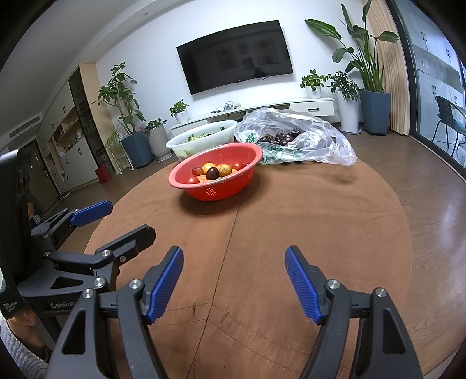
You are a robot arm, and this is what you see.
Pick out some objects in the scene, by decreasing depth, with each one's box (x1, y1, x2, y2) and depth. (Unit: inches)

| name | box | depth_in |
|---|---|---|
| blue planter | [121, 130, 154, 169] | 88.6 |
| potted plant | [144, 118, 172, 162] | 84.3 |
| white planter | [175, 110, 189, 124] | 82.3 |
| potted plant | [170, 98, 190, 124] | 78.4 |
| potted plant | [94, 62, 153, 168] | 66.9 |
| white planter | [306, 86, 321, 99] | 62.8 |
| white planter | [336, 92, 361, 134] | 61.0 |
| potted plant | [300, 69, 328, 99] | 59.1 |
| potted plant | [327, 71, 361, 134] | 55.8 |
| white plastic bowl | [166, 120, 237, 161] | 17.8 |
| red tomato | [192, 167, 204, 176] | 15.3 |
| red plastic basket | [169, 143, 262, 201] | 14.7 |
| dark purple fruit | [206, 167, 220, 180] | 13.7 |
| clear plastic bag | [234, 108, 357, 166] | 13.7 |

